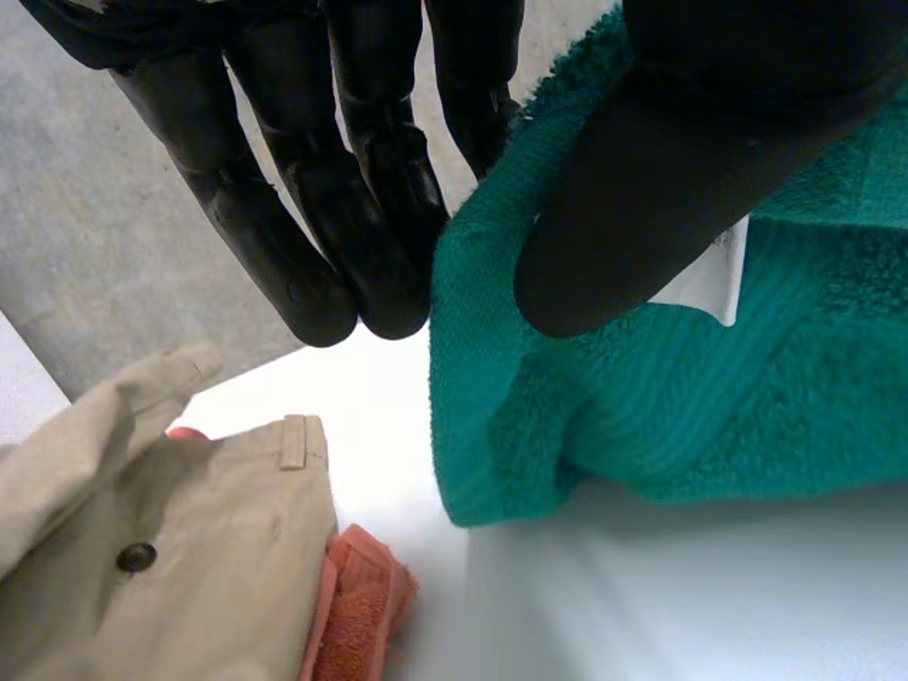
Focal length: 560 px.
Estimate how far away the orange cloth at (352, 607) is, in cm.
23.1
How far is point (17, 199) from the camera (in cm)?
50.9
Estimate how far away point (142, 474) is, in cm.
30.5
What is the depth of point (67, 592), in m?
0.213
